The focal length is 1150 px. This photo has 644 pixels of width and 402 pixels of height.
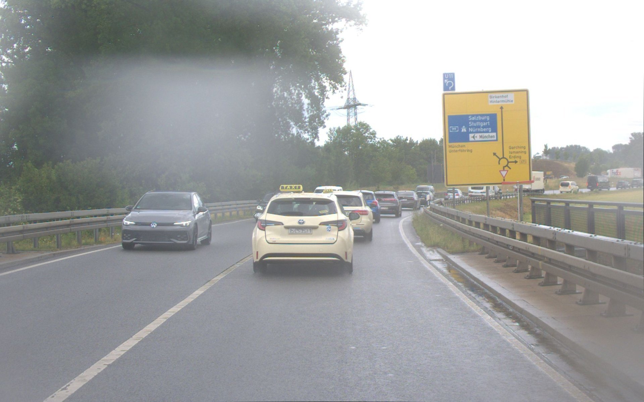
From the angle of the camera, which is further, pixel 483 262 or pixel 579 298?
pixel 483 262

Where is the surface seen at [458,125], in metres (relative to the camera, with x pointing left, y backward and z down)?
(-6.55, -54.40, -3.34)

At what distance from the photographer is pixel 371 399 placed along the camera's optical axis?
8.49m

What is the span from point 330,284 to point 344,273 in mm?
2226

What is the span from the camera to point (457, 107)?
178 ft

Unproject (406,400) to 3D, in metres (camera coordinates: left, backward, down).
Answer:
(-0.63, -8.44, 1.49)

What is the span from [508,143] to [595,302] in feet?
135

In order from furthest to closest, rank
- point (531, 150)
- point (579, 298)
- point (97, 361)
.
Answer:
point (531, 150) > point (579, 298) > point (97, 361)

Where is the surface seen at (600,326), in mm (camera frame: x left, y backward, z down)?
(-2932, -12025, 1350)

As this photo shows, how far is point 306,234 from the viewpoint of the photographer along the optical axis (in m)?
19.2

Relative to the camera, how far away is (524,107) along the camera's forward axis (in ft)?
177

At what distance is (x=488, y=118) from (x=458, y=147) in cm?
194

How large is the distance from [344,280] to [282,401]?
10974 mm

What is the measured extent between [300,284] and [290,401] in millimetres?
10120

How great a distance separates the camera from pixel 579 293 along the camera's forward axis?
49.6 ft

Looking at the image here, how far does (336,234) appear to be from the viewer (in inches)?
755

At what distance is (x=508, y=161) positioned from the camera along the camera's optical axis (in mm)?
54209

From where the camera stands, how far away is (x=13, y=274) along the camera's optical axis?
65.8 ft

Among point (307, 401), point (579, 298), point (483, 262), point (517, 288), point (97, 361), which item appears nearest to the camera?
point (307, 401)

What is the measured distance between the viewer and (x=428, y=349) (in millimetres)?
10986

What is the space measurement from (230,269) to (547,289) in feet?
23.3

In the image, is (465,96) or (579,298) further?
(465,96)
